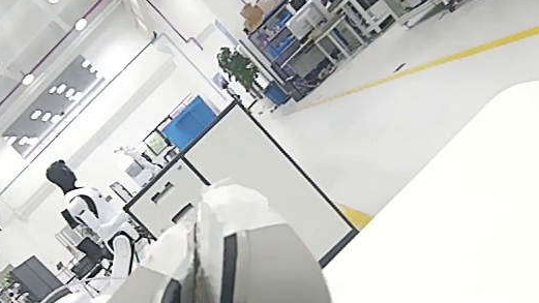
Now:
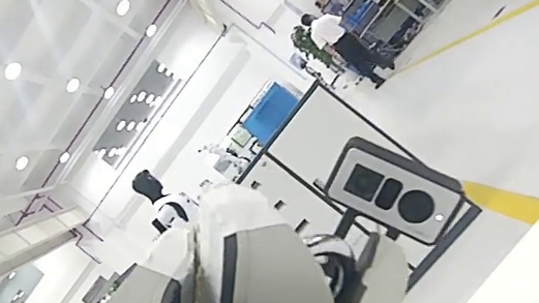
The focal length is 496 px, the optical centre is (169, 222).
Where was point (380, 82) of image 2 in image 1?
[292, 112]
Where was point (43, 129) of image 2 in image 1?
out of view
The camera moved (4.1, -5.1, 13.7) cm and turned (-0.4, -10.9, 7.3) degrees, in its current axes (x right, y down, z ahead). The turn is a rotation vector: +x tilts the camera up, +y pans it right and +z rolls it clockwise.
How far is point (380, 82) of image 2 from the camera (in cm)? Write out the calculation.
Match in image 1: (292, 112)
Lens distortion: small
Corrected for the turn = (292, 112) rotated by (0.4, 10.9, -7.3) degrees = (382, 79)
Disparity in y = 79 - 82 = -3 px, too small to triangulate
Estimated depth ≈ 568.9 cm
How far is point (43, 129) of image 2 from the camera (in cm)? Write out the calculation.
Match in image 1: out of view, so can't triangulate
Estimated depth ≈ 628.1 cm
